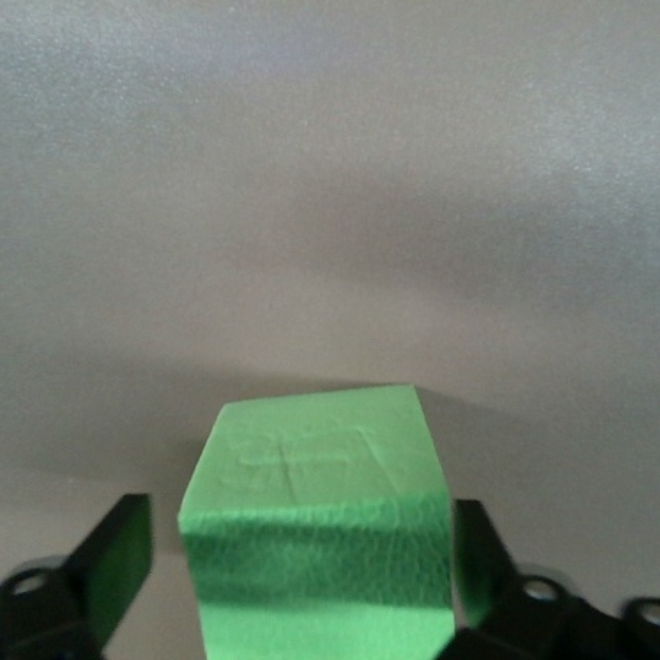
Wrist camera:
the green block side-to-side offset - 0.2 in right.
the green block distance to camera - 4.8 in.
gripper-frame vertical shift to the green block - 0.9 in up.
